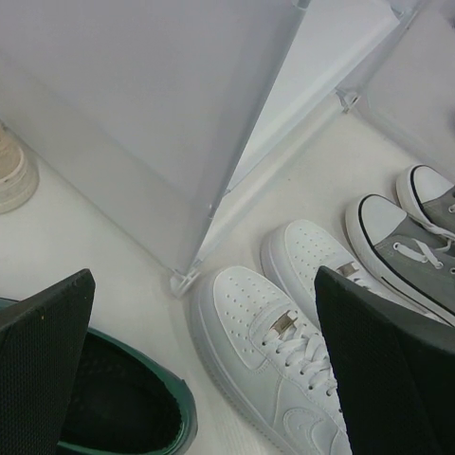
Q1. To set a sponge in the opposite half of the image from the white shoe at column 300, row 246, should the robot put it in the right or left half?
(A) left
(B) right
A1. A

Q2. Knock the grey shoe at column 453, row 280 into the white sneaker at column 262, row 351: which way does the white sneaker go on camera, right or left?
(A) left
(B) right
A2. A

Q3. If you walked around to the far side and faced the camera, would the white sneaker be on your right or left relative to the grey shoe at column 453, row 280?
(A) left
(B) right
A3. B

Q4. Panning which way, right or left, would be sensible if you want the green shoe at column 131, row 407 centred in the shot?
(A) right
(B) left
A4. B

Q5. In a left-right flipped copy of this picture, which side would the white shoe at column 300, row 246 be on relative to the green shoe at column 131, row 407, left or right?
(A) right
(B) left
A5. B

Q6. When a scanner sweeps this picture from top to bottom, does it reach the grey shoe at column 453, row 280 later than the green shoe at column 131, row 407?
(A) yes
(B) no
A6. B

